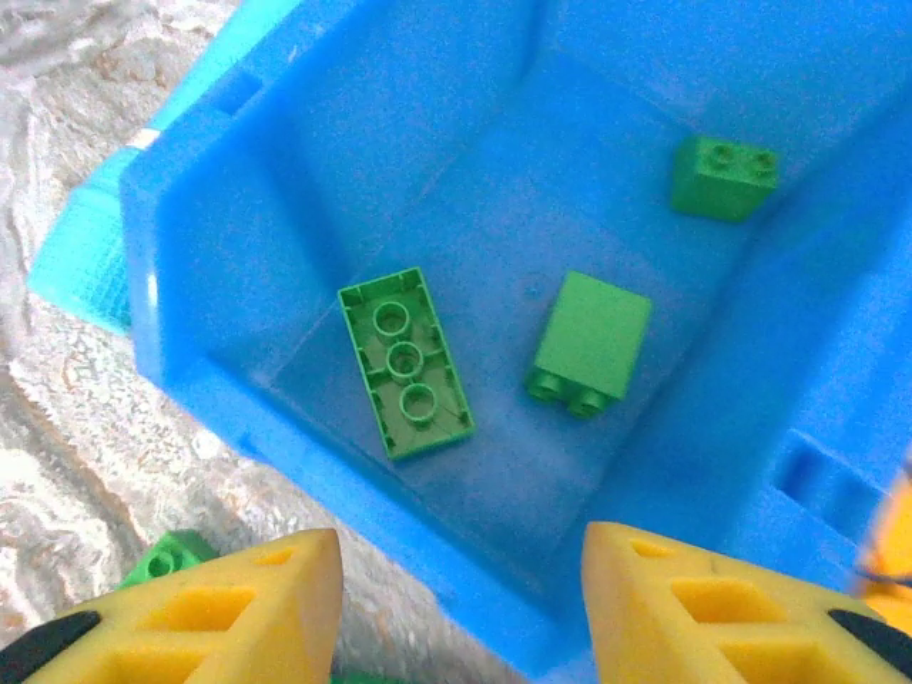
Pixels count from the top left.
**Question:** If a finger tracing straight across the picture must touch the green brick at (723,178) before the green lego at (409,376), does it start from the left or right?
**Answer:** right

**Question:** Reading this image like a line of Arabic text, which would you reach first, the green brick at (723,178) or the green lego at (409,376)?
**Answer:** the green brick

